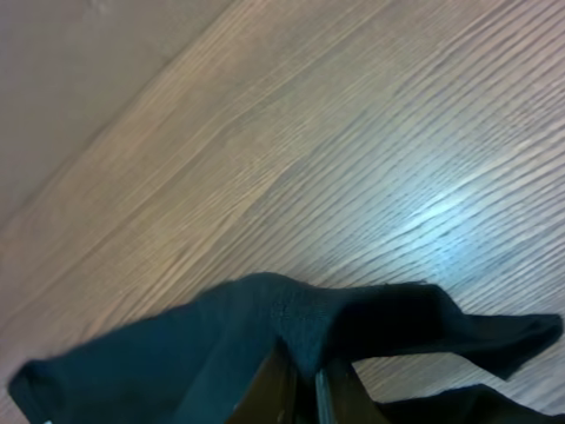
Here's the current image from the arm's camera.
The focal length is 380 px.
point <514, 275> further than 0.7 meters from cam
no
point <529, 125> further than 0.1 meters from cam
yes
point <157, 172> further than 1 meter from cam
no
